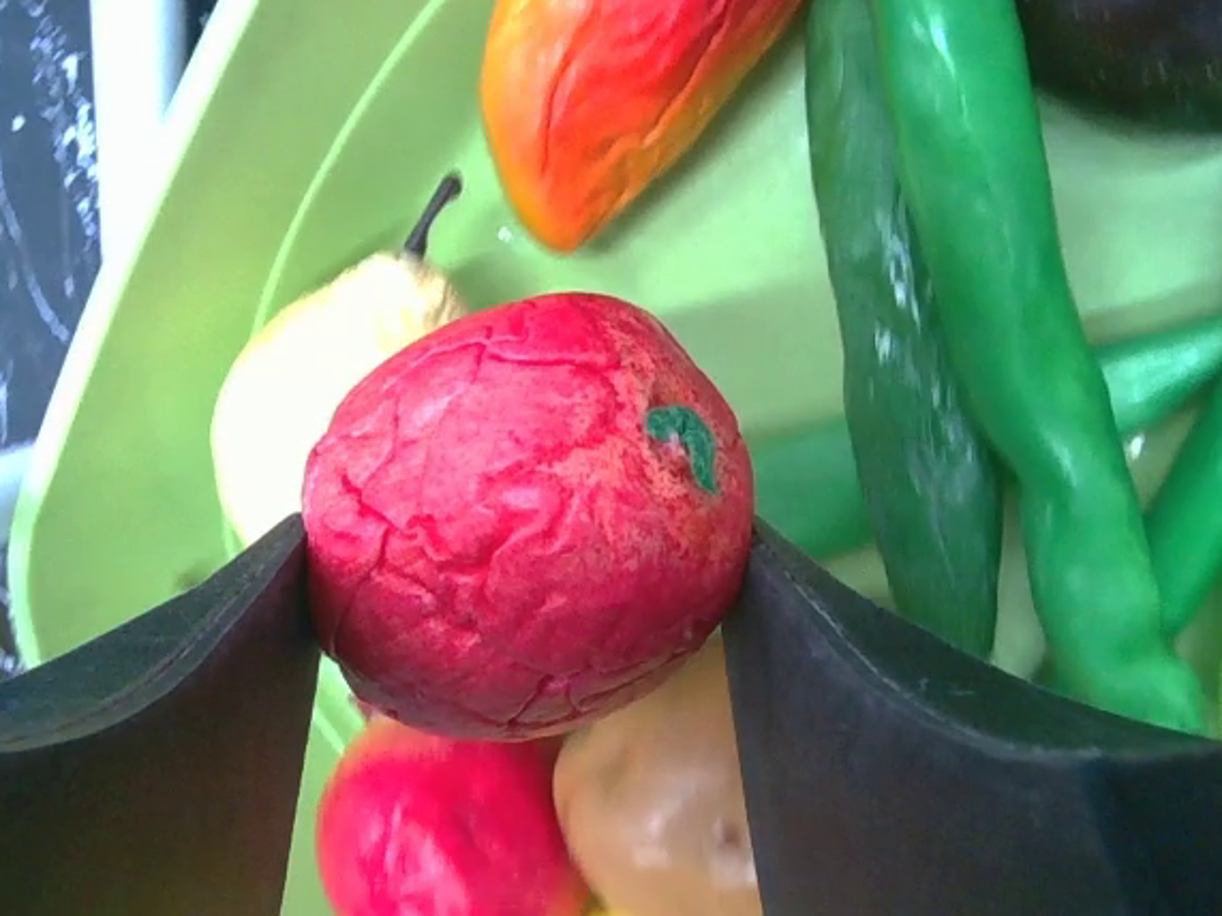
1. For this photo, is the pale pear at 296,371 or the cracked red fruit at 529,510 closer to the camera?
The cracked red fruit
